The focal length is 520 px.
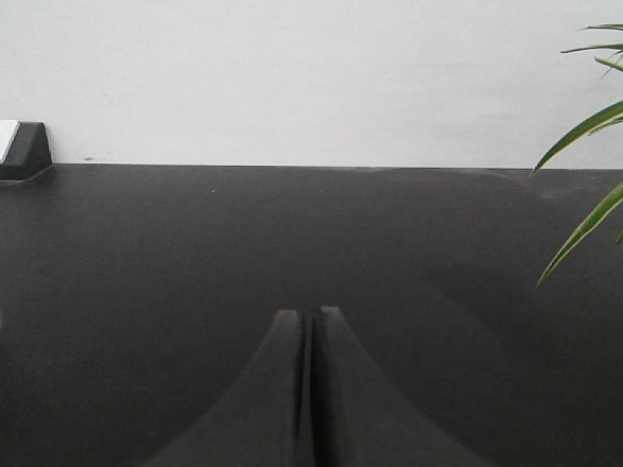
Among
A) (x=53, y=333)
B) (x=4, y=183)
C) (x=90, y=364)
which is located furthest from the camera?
(x=4, y=183)

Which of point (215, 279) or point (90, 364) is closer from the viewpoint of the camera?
point (90, 364)

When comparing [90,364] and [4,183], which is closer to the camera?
[90,364]

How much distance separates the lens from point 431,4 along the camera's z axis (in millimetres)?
769

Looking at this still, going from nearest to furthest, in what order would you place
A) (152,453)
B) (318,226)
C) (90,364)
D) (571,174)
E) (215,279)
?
1. (152,453)
2. (90,364)
3. (215,279)
4. (318,226)
5. (571,174)

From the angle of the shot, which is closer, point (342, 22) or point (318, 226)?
point (318, 226)

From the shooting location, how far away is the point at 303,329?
0.11 meters

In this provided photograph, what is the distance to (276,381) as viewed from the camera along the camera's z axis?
0.287 ft

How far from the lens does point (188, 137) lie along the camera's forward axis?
84.7 centimetres

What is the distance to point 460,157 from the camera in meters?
0.88

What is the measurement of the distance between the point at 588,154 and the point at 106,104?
801 mm

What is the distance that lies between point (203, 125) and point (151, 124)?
8.3 centimetres

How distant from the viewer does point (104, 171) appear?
0.82 meters

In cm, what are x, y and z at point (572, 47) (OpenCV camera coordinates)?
(40.7, -29.1, 80.9)

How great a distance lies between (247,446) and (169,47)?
2.641 feet

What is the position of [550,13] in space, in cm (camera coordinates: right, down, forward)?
(36.1, -33.3, 78.3)

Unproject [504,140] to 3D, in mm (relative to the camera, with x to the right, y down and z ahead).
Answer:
(324, -156, 872)

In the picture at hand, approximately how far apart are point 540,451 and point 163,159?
0.70 metres

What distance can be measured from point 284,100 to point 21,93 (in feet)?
1.35

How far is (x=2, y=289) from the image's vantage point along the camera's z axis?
19.53 inches

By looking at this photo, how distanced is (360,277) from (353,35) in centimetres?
43.0

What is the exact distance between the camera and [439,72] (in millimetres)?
815

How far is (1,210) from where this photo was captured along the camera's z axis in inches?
26.39
